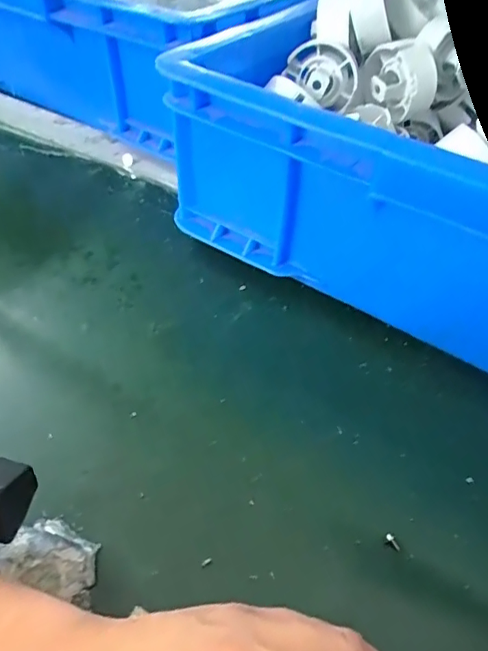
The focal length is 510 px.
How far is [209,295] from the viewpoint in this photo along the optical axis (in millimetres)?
367

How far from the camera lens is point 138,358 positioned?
1.093 ft

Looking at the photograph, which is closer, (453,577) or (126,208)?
(453,577)

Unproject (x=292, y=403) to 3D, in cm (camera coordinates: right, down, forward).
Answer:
(3.0, 4.8, 31.5)

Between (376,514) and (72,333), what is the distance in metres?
0.222

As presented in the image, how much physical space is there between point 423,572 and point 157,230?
0.294 metres

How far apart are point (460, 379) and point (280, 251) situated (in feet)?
0.470

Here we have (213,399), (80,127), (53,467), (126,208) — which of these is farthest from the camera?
(80,127)

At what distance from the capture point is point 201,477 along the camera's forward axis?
284mm

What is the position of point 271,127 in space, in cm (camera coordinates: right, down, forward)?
(1.5, -10.9, 28.2)

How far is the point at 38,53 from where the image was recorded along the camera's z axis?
0.560 m

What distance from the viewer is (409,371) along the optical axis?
0.333 m

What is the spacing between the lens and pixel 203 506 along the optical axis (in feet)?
0.903

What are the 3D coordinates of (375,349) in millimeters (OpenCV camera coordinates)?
(87, 16, 341)

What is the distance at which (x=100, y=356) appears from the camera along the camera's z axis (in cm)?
33.4

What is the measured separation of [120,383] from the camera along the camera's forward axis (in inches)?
12.68

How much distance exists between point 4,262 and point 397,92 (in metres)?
0.320

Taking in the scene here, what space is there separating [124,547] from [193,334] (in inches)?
5.49

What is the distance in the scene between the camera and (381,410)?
1.032 ft

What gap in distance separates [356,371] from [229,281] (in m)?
0.112

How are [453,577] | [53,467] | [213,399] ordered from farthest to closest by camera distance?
[213,399]
[53,467]
[453,577]

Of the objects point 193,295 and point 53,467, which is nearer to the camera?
point 53,467

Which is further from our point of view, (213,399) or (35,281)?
(35,281)
